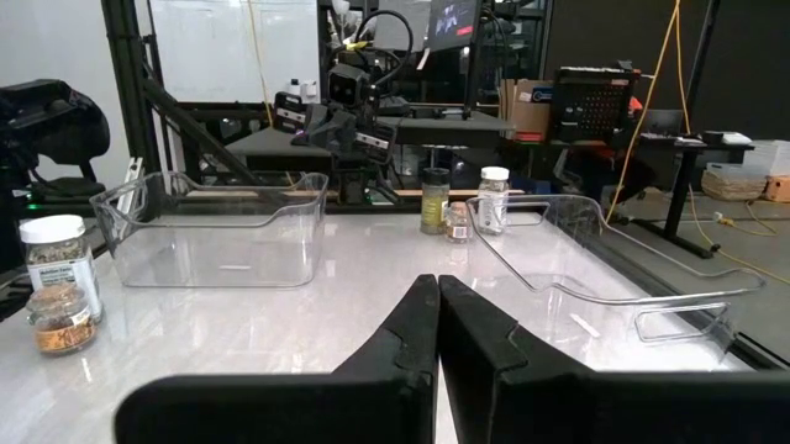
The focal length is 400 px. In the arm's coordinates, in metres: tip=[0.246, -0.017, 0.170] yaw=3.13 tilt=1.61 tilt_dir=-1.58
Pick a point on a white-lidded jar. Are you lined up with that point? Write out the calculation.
White-lidded jar: at (58, 258)
Where the gripper would land if lowered vertically: below the image
Offset right in the image ≈ -0.322 m
Offset up in the image ≈ 0.234 m
Image right, in the arm's axes = (cos(yaw), sin(yaw)) = (cos(3.13), sin(3.13)) = (-1.000, 0.012)
Image up, in the arm's axes = (-sin(yaw), cos(yaw)) = (-0.012, -1.000)
Move = offset right × image right + offset up × image up = -0.322 × (-1.000, 0.012) + 0.234 × (-0.012, -1.000) = (0.319, -0.238) m
Goal = tip + move = (0.246, -0.017) + (0.319, -0.238) = (0.565, -0.255) m
Distance to move = √(0.319² + (-0.238)²) = 0.398 m
Lined up (within 0.02 m)? 0.398 ≥ 0.02, so no
